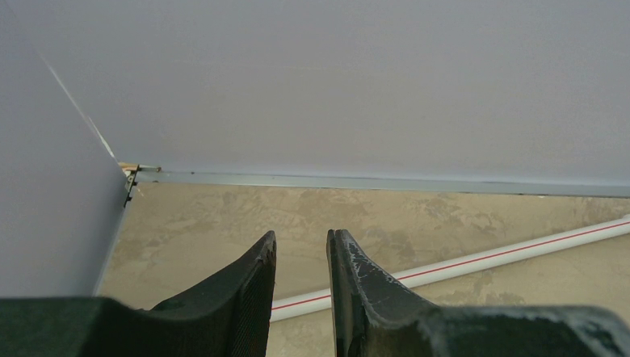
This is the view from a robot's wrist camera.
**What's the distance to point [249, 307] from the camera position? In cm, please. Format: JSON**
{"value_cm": 8.6}

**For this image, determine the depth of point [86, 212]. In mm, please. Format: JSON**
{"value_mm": 505}

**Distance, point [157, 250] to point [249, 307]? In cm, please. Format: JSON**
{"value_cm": 48.5}

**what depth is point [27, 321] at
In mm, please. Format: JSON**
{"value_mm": 33}

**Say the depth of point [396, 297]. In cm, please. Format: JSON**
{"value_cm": 8.0}

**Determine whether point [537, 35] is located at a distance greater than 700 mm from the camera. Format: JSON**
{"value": false}

